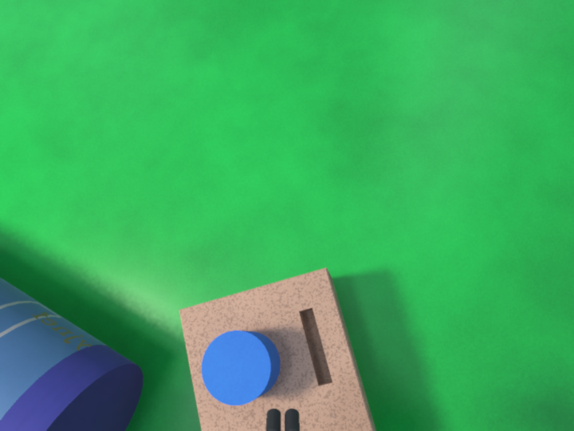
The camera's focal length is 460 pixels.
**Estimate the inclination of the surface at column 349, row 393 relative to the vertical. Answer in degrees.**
Roughly 90 deg

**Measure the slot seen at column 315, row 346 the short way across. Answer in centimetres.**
Roughly 0.5 centimeters

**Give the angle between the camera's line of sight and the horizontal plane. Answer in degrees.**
Roughly 73 deg

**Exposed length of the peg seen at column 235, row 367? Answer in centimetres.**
Roughly 1.9 centimeters

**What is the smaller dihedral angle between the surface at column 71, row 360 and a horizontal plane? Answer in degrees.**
Roughly 62 deg

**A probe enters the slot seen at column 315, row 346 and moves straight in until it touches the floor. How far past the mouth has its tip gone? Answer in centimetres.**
Roughly 0.8 centimeters

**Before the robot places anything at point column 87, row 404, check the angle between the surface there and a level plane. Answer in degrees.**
Roughly 90 deg

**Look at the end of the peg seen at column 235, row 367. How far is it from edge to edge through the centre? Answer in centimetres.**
Roughly 2.4 centimeters

